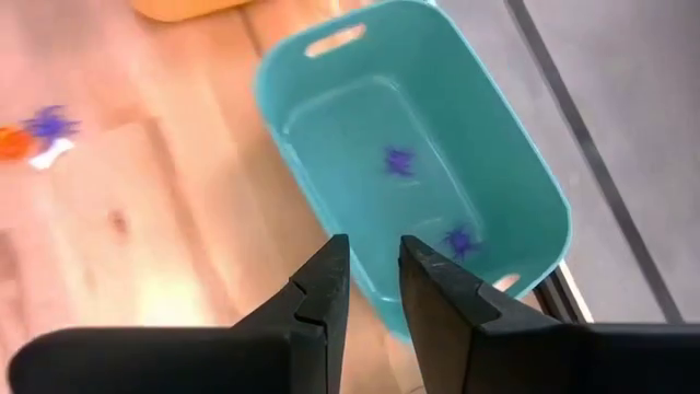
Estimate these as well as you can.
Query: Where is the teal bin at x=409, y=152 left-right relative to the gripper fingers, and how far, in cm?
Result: right: 4.2 cm
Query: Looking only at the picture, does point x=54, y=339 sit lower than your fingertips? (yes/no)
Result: yes
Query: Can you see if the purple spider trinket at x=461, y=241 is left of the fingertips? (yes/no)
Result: no
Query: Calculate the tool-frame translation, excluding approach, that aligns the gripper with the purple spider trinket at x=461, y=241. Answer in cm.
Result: right: 8.3 cm and down: 8.1 cm
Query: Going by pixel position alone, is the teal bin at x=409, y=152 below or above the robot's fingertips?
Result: above
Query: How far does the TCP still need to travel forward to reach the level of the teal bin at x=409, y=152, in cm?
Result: 19.4 cm
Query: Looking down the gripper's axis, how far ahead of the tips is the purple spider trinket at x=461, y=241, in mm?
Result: 162 mm
